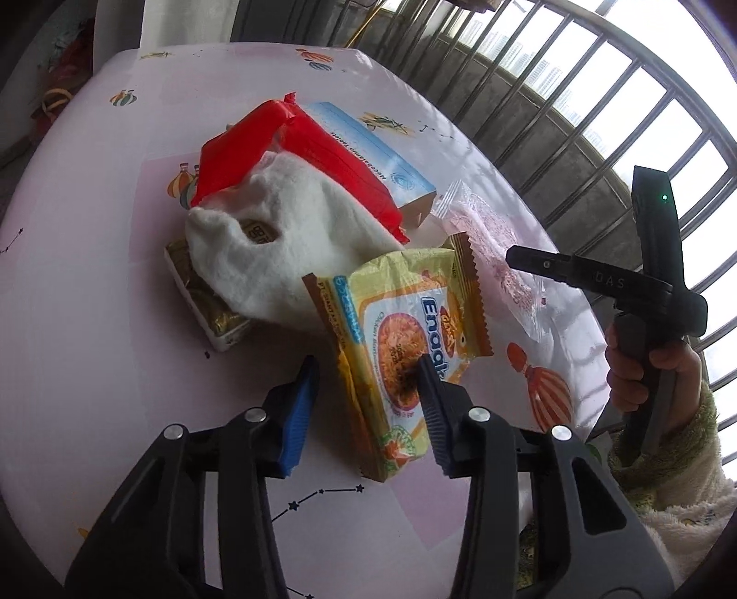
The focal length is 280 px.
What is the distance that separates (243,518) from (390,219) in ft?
0.452

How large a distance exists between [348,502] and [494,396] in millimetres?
113

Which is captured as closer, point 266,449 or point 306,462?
point 266,449

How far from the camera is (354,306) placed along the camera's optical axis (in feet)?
0.342

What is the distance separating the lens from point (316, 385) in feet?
0.368

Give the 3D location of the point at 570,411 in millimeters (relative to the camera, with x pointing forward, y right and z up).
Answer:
(183, 172, -102)

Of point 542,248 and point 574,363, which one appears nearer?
point 574,363

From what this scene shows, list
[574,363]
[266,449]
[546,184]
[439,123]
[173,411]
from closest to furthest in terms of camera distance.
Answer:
[266,449], [173,411], [574,363], [439,123], [546,184]

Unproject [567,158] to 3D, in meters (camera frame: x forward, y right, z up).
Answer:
(0.744, 0.704, 0.484)

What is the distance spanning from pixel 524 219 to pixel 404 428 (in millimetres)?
296

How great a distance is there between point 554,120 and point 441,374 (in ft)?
3.602

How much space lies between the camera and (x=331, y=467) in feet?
0.363

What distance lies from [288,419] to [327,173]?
0.110 meters

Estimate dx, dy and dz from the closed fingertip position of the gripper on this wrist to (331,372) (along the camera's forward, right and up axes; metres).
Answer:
(0.004, -0.019, -0.004)

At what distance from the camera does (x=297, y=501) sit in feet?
0.318

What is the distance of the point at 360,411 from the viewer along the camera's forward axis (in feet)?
0.337

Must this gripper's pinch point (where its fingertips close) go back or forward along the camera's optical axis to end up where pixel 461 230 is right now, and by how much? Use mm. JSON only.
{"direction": "forward", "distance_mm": 102}

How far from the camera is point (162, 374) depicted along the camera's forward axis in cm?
9.9

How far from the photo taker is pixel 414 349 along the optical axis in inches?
4.72

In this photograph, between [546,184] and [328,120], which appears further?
[546,184]

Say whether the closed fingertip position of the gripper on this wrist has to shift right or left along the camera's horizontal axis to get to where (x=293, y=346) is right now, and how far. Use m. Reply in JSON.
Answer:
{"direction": "left", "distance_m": 0.037}

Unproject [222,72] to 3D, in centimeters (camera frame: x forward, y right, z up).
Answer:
(24.5, -19.3, 28.8)

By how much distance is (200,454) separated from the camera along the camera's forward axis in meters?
0.061

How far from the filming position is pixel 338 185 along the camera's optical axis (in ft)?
0.394

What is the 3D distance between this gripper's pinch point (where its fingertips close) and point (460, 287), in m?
0.064

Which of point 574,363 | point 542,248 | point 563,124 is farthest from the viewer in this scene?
point 563,124

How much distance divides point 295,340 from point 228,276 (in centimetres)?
5.3
